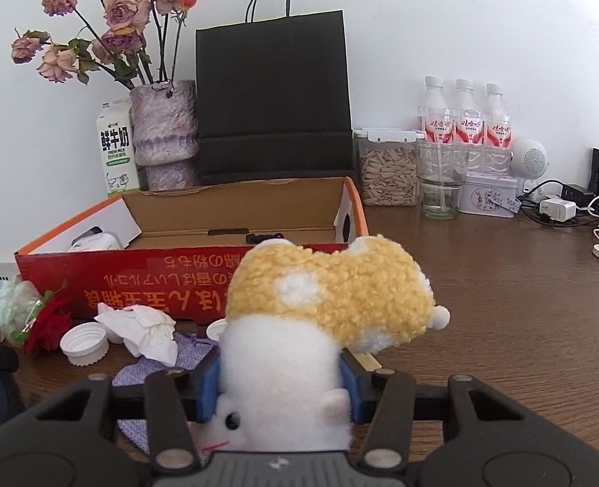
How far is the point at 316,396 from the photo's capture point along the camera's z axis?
0.095 meters

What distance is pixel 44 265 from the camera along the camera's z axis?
10.20 inches

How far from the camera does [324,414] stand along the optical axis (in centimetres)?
9.2

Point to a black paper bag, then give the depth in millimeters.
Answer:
(275, 98), 531 millimeters

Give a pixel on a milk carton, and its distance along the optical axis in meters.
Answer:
(117, 155), 0.603 meters

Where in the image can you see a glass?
(442,184)

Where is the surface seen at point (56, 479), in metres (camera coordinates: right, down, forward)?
(-0.039, 0.038, 0.038)

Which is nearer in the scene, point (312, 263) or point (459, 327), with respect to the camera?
point (312, 263)

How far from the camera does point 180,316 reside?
268 mm

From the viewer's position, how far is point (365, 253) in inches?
5.32

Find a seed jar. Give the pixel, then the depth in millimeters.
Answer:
(389, 169), 548 millimeters

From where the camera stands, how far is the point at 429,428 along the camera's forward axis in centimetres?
16.5

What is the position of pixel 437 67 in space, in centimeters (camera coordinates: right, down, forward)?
(26.1, -33.2, 56.9)

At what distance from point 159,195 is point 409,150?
0.386m

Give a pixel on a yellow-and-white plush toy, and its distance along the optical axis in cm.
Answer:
(317, 303), 11.8 cm

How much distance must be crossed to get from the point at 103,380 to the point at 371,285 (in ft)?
0.307

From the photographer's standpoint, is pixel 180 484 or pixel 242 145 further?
pixel 242 145

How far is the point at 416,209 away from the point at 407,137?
0.382 ft

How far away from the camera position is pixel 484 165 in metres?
0.573

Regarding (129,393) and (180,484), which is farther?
(129,393)

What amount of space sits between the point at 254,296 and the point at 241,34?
53.8 cm

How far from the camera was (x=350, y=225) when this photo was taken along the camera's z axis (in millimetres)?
330
